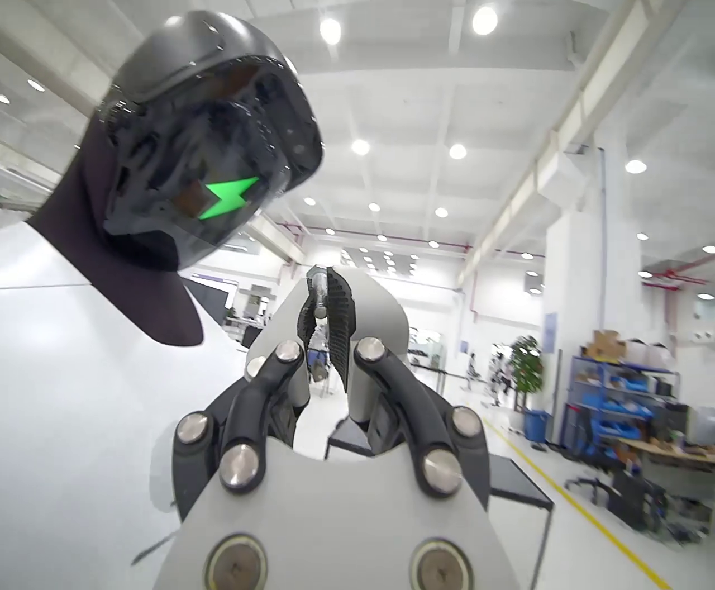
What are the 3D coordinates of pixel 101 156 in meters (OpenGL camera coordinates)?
(-0.189, 0.104, -0.205)

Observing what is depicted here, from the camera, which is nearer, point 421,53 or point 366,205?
point 421,53

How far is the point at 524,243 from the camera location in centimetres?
631.5

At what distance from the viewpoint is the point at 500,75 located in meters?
3.121

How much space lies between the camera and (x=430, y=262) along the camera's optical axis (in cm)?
749.8

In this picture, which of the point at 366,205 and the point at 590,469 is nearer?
the point at 590,469

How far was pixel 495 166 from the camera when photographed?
458.1cm

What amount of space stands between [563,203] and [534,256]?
3.119 meters

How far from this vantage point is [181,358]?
22.3cm

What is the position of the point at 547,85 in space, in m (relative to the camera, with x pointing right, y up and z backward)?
(2.596, 2.534, -3.081)

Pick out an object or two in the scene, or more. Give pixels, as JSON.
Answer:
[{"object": "small threaded bolt", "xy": [318, 291]}]

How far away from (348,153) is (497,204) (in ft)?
10.786

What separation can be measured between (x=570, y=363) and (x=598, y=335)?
702 millimetres

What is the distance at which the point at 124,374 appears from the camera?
7.04 inches

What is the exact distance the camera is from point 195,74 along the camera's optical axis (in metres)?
0.191

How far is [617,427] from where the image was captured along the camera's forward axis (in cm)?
349.1

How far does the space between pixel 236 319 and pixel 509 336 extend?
6.526 meters
